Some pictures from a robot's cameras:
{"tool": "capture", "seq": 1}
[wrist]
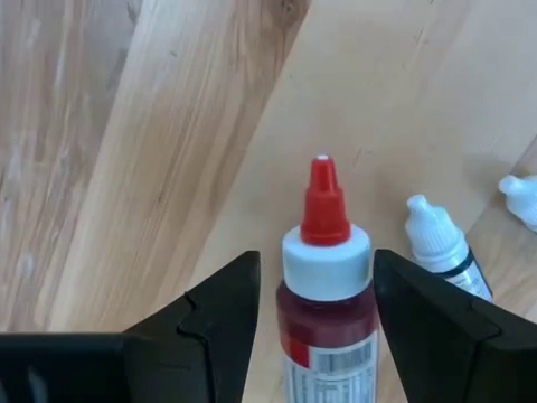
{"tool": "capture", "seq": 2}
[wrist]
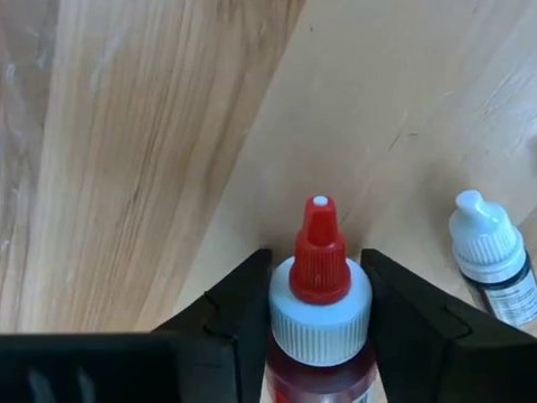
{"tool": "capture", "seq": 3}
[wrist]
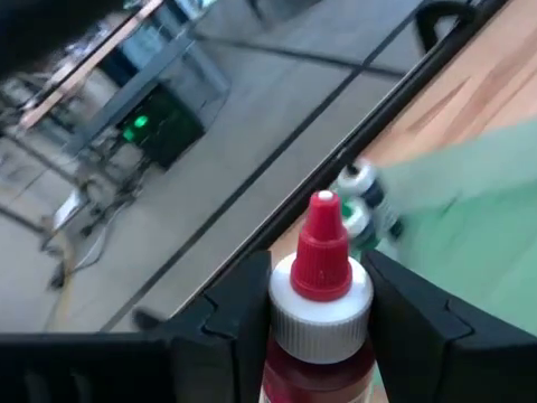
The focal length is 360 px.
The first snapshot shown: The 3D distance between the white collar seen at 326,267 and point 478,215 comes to 71 mm.
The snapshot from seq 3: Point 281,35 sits 3039 mm from the camera.
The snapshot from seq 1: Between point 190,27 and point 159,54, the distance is 12 mm.
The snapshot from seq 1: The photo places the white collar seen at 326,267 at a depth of 99 mm.
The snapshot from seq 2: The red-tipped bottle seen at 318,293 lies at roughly 83 mm from the camera.
